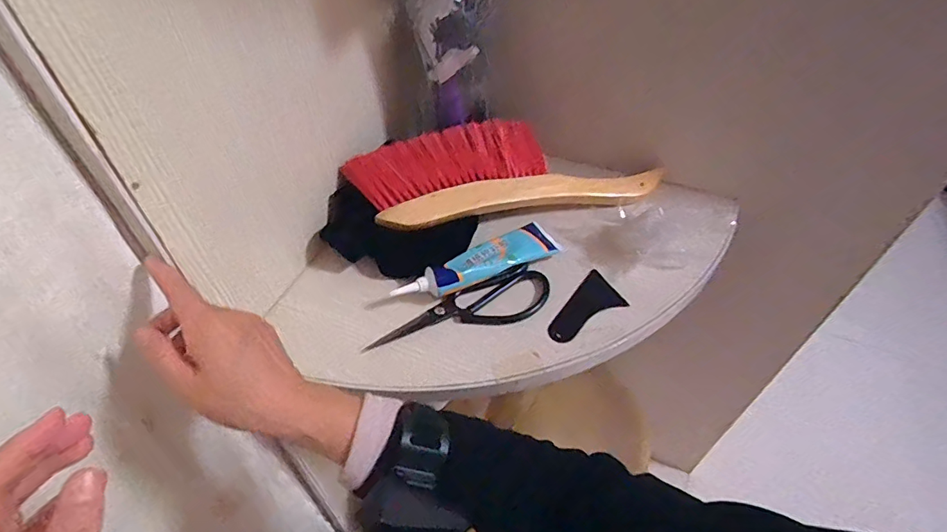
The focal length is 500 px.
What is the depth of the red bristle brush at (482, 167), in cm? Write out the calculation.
Opposite edges: (371, 205), (660, 169)
Real size across the view ≈ 33.8 cm
Apparent size = √((660 - 371)² + (205 - 169)²) = 291 px
Depth = focal length · real size / apparent size = 500 · 33.8 / 291 = 58.1 cm
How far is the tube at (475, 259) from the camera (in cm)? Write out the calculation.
Opposite edges: (390, 297), (549, 234)
Real size across the view ≈ 17.8 cm
Apparent size = √((549 - 390)² + (297 - 234)²) = 171 px
Depth = focal length · real size / apparent size = 500 · 17.8 / 171 = 52.0 cm
